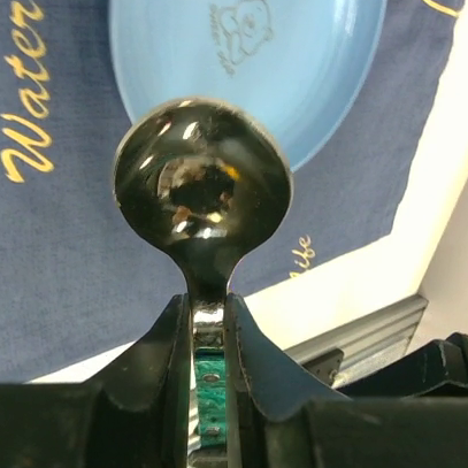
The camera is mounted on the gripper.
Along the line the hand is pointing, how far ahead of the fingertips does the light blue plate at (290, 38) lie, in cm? The remaining forward travel before the fingers are even with the light blue plate at (290, 38) is 21.1 centimetres.
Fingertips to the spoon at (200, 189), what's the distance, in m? The Euclidean distance from the gripper fingertips to the spoon at (200, 189) is 0.050 metres.
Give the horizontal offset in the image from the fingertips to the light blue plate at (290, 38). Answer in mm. The horizontal offset in the image from the tool tip to the light blue plate at (290, 38) is 54 millimetres to the right.
